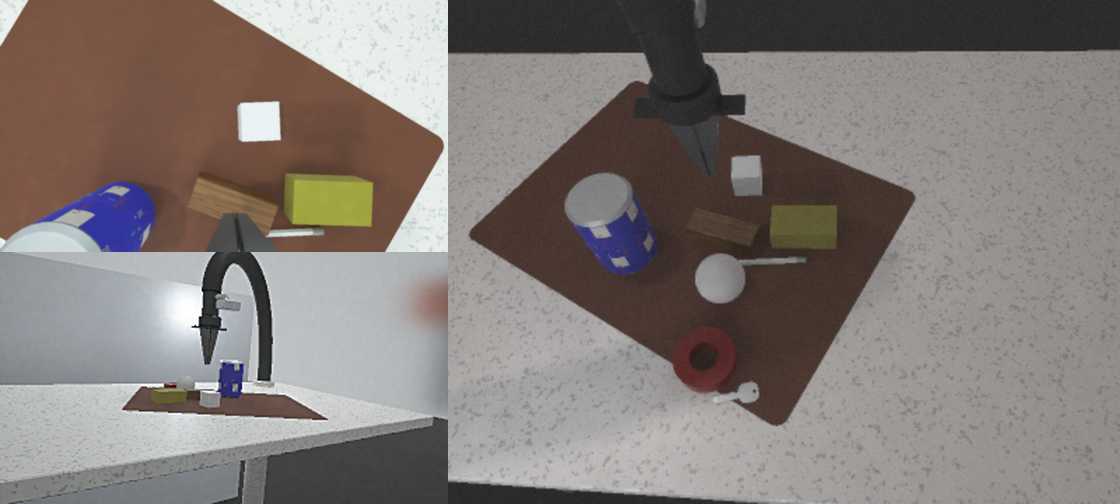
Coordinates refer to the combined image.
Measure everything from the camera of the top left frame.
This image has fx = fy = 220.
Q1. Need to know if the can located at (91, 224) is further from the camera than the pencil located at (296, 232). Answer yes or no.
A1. No

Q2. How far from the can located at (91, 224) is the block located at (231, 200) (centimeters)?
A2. 12.1 cm

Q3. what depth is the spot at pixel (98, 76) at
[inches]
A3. 9.6 in

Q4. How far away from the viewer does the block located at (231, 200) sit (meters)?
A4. 0.220 m

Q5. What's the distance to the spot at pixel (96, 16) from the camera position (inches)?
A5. 9.6 in

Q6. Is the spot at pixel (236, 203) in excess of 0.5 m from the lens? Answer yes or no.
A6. No

